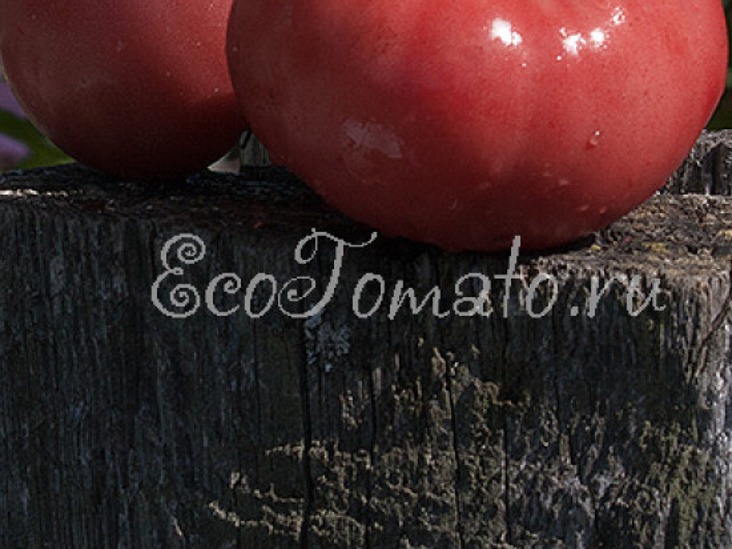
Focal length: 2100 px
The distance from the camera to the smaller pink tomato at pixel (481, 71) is 15 inches.
